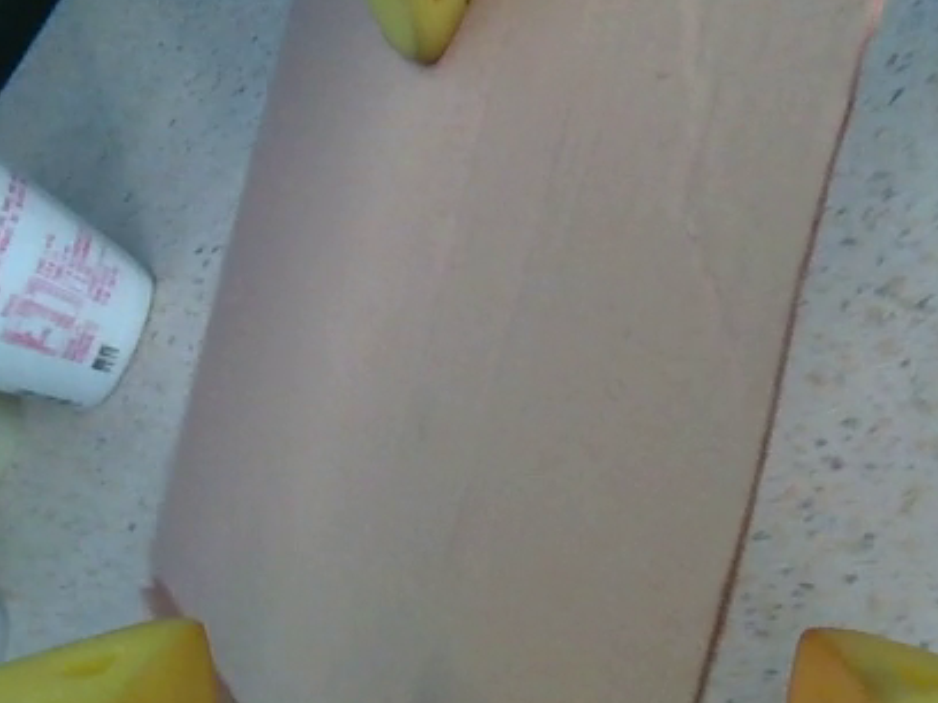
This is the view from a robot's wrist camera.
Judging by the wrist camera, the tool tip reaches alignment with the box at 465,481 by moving up.
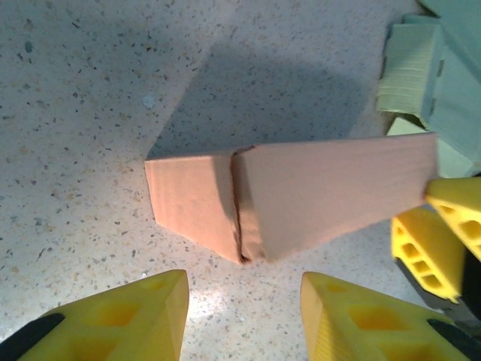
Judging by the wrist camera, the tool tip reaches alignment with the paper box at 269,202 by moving up.
